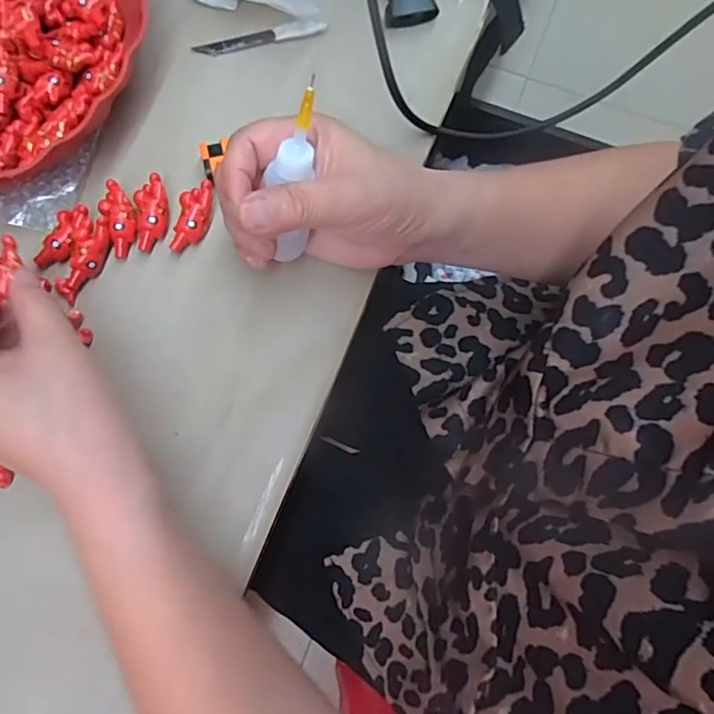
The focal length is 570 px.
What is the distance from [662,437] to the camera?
0.769 ft

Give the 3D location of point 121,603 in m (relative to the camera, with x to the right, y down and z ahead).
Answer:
(-0.096, 0.099, 0.220)

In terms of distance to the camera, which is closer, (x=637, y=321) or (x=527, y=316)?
(x=637, y=321)

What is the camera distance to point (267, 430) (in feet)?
1.002

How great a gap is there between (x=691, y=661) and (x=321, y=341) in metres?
0.199

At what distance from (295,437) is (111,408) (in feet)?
0.342

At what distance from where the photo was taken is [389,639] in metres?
0.421

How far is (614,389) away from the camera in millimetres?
252

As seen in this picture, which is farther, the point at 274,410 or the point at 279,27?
the point at 279,27

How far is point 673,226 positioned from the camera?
0.828 feet

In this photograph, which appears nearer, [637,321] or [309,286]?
[637,321]

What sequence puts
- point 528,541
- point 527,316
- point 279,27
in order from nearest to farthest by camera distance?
1. point 528,541
2. point 279,27
3. point 527,316

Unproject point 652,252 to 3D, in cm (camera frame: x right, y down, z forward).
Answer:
(11.8, -4.4, 25.8)

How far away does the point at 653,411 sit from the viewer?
24.0 cm

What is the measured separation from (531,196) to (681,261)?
0.338 feet

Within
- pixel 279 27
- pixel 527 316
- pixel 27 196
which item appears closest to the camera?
pixel 27 196

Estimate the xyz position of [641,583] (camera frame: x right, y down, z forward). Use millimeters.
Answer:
(91, 75, 212)

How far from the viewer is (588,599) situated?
21.5cm

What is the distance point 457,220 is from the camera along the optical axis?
30.2cm

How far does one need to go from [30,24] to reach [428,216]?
0.250 m

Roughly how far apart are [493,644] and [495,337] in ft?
0.771

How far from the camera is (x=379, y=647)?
0.423 metres

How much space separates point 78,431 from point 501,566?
0.618 ft
